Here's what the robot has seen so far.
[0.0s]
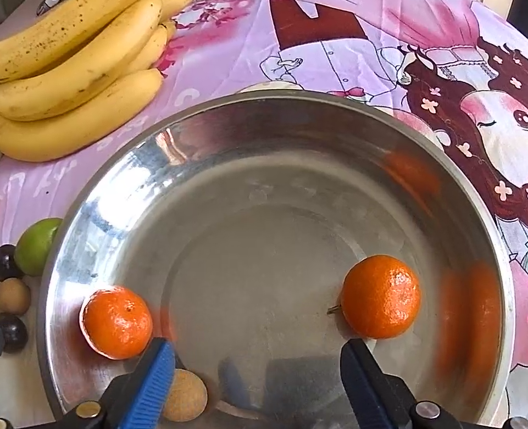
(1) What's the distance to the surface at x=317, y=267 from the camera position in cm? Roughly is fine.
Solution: It's about 17 cm away.
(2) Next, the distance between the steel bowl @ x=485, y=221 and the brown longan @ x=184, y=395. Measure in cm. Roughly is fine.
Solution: ~17 cm
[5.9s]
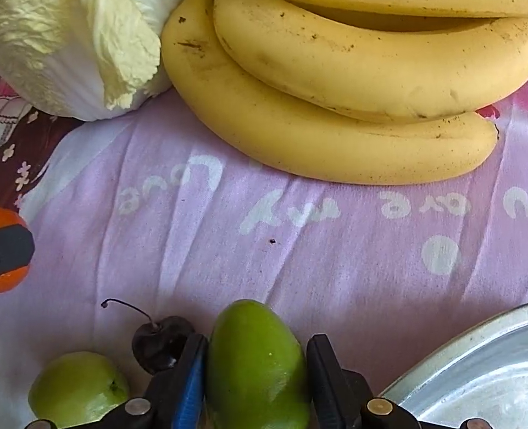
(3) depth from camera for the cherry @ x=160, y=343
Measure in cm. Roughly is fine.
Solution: It's 12 cm away.
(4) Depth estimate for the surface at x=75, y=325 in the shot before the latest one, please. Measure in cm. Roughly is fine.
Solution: Around 16 cm.
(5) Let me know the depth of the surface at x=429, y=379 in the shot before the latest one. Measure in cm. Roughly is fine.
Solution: 13 cm from the camera.
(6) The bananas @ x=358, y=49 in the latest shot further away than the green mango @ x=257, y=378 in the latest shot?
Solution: yes
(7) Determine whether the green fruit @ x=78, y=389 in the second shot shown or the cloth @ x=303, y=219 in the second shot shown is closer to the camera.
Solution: Should be the green fruit.
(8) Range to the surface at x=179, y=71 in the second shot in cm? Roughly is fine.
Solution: Its depth is about 14 cm.
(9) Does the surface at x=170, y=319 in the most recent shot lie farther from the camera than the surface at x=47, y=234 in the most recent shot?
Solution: no
